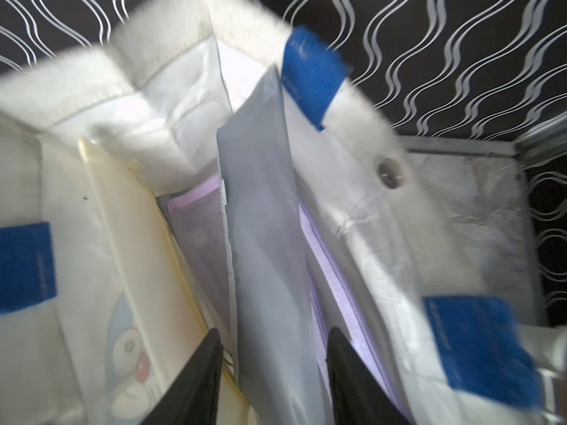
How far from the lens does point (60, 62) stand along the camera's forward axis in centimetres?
11.4

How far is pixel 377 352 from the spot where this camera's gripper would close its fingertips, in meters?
0.085

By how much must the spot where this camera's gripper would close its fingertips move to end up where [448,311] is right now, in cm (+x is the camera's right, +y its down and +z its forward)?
(7.7, -0.7, 1.5)

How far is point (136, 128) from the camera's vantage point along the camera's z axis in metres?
0.162

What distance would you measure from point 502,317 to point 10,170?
0.230m

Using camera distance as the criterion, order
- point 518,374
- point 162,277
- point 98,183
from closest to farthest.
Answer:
point 518,374
point 98,183
point 162,277

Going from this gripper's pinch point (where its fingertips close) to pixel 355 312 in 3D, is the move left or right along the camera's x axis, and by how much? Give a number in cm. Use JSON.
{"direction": "right", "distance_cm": 4.8}

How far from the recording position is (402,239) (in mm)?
131

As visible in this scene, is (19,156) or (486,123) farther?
(486,123)

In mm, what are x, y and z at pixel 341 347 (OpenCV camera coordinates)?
(19, 42, 80)

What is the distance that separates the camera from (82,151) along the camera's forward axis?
146 millimetres

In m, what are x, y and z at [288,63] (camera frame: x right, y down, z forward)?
(0.003, -0.076, 0.129)

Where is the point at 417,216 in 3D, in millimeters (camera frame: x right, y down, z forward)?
(65, 2, 118)

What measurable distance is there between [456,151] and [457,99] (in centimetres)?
8.5

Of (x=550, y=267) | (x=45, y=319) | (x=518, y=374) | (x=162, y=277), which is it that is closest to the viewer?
(x=518, y=374)

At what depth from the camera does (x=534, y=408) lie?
0.286 ft

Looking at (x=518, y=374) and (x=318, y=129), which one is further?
(x=318, y=129)

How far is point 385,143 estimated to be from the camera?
0.118m

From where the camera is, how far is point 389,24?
0.728ft

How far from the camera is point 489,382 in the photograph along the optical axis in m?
0.098

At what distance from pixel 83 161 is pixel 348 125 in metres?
0.165

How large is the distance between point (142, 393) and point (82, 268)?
0.071m

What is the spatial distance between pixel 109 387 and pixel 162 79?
16.4cm

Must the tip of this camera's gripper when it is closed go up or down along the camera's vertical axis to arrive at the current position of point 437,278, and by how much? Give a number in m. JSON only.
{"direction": "up", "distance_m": 0.020}

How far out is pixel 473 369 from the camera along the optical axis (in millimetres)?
103

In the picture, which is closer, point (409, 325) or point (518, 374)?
point (518, 374)

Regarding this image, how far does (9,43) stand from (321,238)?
41.6cm
